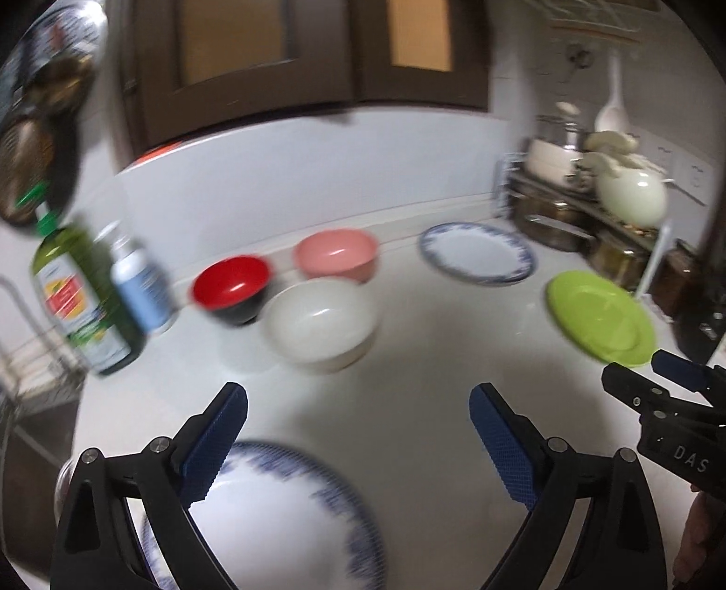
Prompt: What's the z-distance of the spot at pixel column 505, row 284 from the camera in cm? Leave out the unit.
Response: 41.3

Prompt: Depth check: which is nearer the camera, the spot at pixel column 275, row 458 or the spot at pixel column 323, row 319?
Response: spot at pixel column 275, row 458

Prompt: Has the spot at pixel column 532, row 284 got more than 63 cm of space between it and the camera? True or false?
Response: False.

